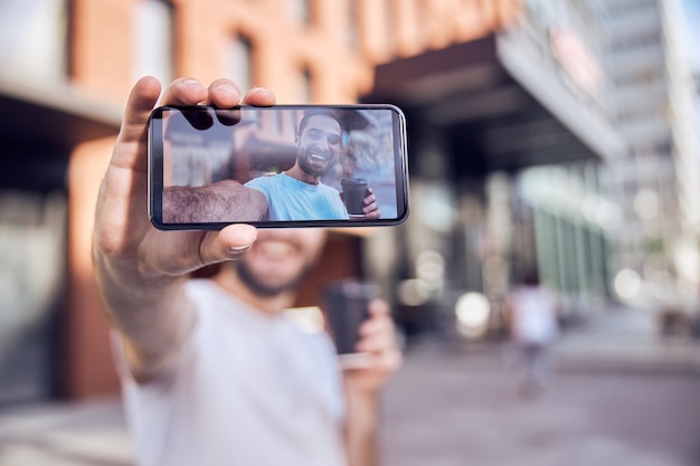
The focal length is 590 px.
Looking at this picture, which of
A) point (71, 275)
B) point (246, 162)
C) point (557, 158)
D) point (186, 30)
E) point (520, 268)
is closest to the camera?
point (246, 162)

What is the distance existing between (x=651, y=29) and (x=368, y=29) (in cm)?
7476

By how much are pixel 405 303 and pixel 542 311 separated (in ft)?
27.7

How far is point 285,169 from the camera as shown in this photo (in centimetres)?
123

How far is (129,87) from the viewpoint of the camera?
11.0 m

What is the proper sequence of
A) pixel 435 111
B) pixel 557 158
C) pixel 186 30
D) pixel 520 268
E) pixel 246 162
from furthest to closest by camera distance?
pixel 520 268
pixel 557 158
pixel 435 111
pixel 186 30
pixel 246 162

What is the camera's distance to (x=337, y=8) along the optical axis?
16656 mm

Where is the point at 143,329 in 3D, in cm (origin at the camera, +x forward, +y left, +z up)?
(147, 51, -24)

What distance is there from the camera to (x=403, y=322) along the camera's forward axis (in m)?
17.1

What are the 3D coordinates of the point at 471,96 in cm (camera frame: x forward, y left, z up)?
(1383, -282, 317)

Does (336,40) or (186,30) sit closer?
(186,30)

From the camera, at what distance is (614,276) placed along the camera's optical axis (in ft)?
172

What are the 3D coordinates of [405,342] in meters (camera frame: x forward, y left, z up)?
(16.66, -1.55, -3.07)

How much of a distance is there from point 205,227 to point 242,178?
0.13 metres

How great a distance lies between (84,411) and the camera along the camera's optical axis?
9.06 meters

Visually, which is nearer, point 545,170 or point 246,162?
point 246,162

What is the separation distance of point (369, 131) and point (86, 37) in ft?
33.4

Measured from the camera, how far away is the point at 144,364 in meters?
1.64

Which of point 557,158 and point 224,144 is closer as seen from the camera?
point 224,144

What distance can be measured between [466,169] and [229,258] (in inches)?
792

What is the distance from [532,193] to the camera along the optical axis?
26.9 m

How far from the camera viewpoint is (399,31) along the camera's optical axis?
18828 millimetres

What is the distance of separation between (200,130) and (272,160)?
156mm
